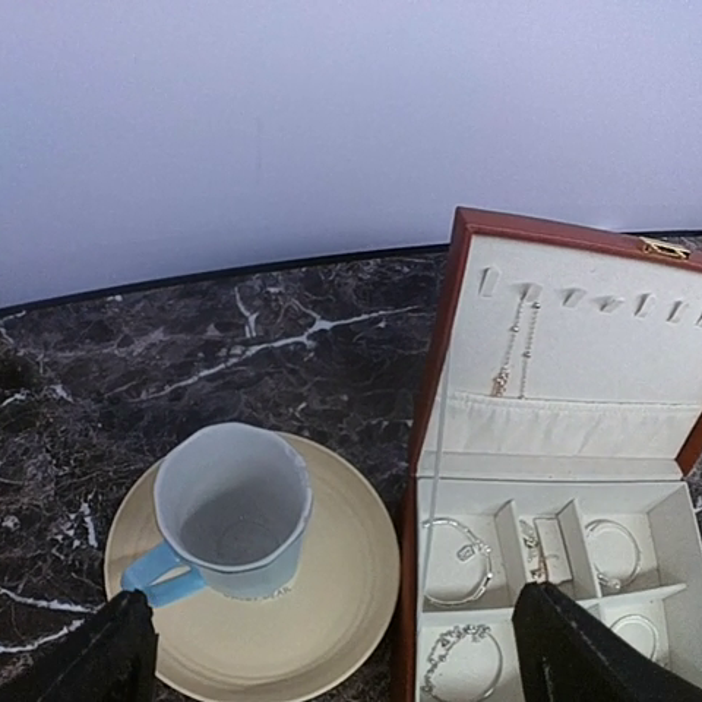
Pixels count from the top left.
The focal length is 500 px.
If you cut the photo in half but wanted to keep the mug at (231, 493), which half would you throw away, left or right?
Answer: Right.
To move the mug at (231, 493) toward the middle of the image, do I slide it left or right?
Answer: Right.
